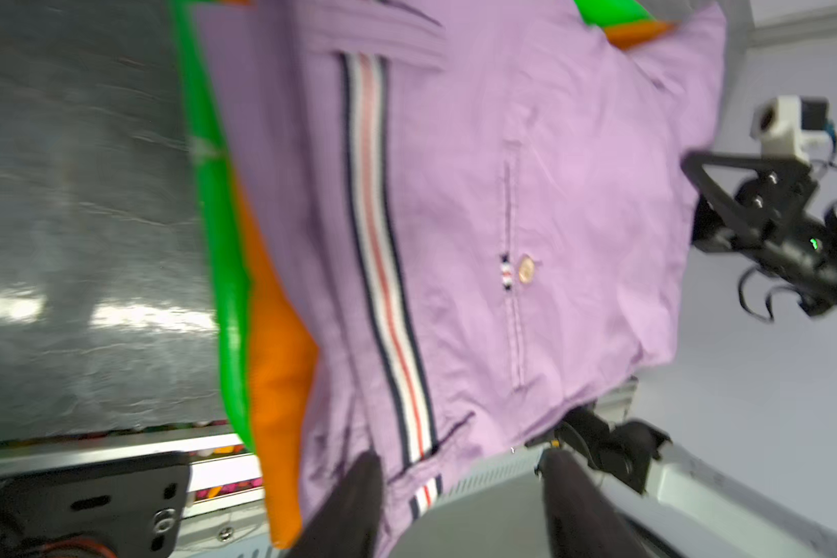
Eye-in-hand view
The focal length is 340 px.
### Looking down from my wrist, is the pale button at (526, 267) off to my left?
No.

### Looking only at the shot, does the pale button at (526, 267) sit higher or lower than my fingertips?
Higher.

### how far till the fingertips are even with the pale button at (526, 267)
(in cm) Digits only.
13.0

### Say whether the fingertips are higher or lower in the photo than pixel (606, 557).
Higher.

